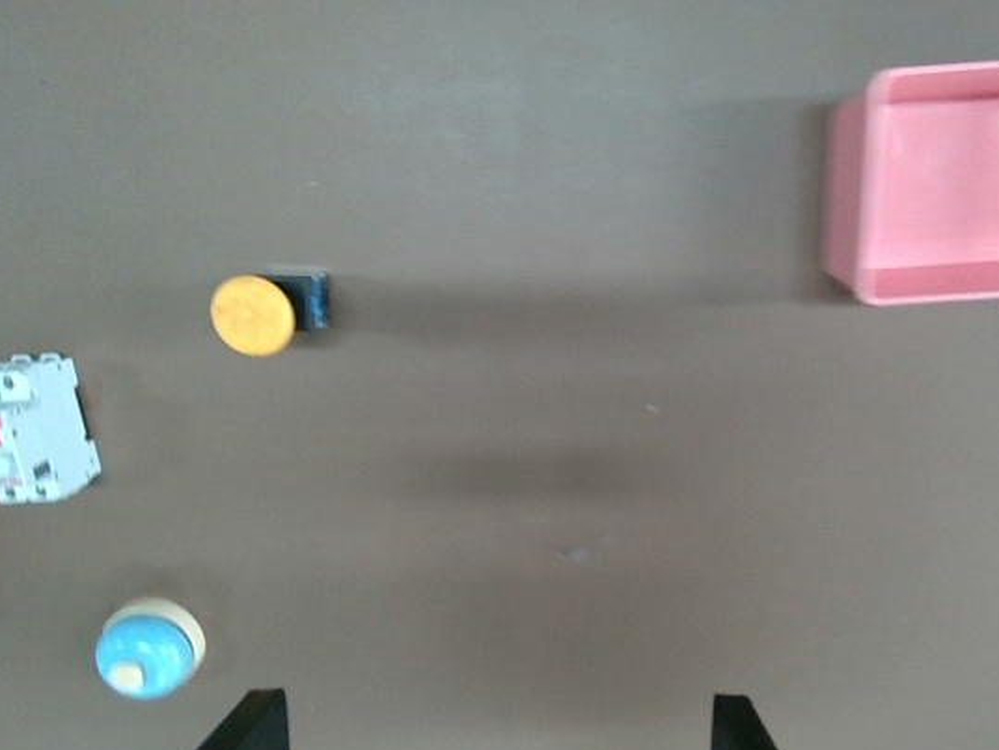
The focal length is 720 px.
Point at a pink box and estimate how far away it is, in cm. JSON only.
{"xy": [986, 178], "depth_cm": 41.6}
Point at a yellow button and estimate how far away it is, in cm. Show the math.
Pixel: (254, 318)
Endpoints: (211, 316), (295, 316)
Size in pixels = 295 − 211 = 84 px
Physical size ≈ 4.0 cm
Distance from the camera = focal length × physical size ÷ size in pixels = 720 × 4.0 ÷ 84 = 34.3 cm
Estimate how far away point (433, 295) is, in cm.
42.9
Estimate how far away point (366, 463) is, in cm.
46.1
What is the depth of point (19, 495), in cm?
40.9
